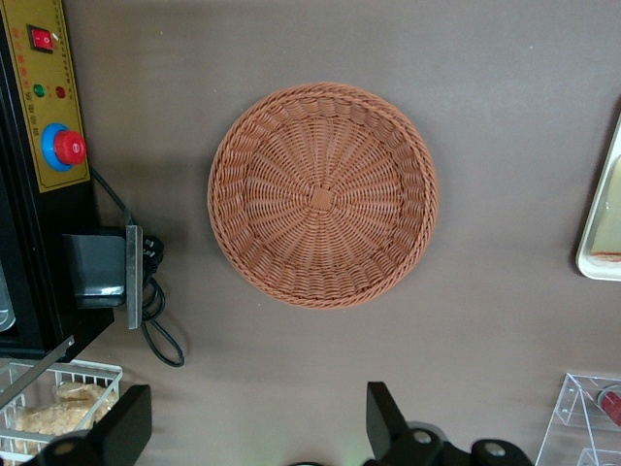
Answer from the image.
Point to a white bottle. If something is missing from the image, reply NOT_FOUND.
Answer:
NOT_FOUND
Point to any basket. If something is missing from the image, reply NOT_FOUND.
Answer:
column 322, row 194
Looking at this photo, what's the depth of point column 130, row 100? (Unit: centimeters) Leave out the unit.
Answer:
51.0
